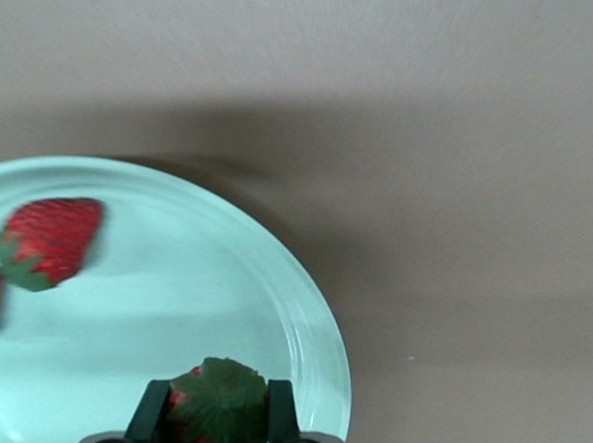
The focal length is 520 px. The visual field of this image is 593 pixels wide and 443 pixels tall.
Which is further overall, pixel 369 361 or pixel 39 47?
pixel 369 361

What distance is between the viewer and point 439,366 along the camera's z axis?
230 millimetres

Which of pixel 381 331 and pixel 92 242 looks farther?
pixel 381 331

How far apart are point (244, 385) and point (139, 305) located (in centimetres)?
7.9

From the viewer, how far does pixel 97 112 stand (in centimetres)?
18.3

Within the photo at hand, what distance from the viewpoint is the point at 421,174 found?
20.1cm

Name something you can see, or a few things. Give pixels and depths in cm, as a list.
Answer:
- strawberry (216, 419): 13.5 cm
- plate (273, 289): 20.1 cm

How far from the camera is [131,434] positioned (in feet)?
0.410

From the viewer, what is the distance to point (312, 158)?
19.6 cm

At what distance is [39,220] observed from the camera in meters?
0.171

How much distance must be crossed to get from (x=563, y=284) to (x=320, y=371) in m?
0.106

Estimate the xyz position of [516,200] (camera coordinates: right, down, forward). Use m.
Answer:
(0.085, -0.008, 0.208)

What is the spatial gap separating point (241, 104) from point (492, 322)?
13.8 centimetres

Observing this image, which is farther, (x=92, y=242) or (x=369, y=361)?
(x=369, y=361)

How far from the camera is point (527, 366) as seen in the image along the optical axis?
23.3cm

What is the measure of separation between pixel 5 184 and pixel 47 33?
55 mm

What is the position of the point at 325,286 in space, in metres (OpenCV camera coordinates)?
(0.011, 0.027, 0.213)

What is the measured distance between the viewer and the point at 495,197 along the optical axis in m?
0.207
